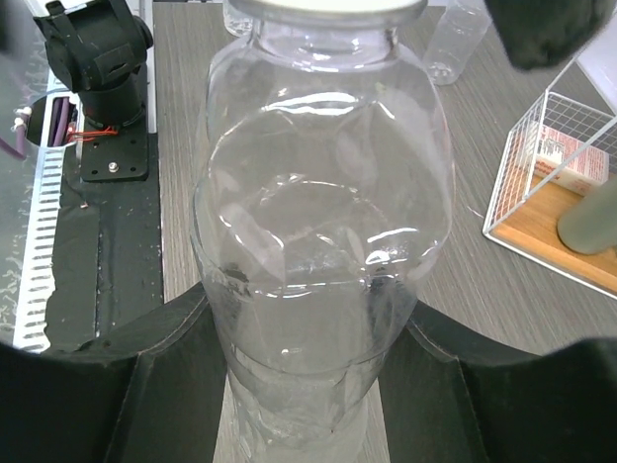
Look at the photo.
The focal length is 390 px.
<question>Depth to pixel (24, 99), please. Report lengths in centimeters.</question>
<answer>46.4 cm, roughly.</answer>
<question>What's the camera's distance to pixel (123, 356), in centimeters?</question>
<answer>That's 6.4 cm.</answer>
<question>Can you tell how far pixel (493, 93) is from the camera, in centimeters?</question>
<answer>It's about 59.8 cm away.</answer>
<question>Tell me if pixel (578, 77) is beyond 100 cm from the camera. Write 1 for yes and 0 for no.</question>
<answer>0</answer>
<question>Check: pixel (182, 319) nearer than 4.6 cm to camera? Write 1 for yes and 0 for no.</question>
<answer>0</answer>
